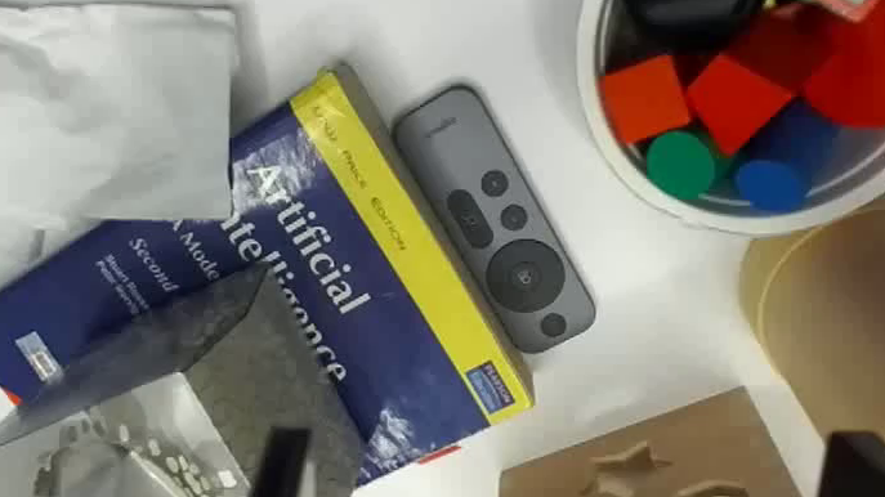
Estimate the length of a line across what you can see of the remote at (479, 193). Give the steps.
Actual size: about 14.0 cm
Endpoints: (426, 100), (564, 342)
Apparent size = sqrt((564 - 426)^2 + (342 - 100)^2) = 279 px
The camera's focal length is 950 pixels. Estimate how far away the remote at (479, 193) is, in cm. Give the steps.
Distance = focal length * actual size / apparent size = 950 * 14.0 / 279 = 47.7 cm
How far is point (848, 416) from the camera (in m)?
0.33
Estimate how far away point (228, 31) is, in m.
0.43
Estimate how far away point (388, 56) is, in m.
0.45
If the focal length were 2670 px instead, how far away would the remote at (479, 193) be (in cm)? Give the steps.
Distance = focal length * actual size / apparent size = 2670 * 14.0 / 279 = 134.0 cm
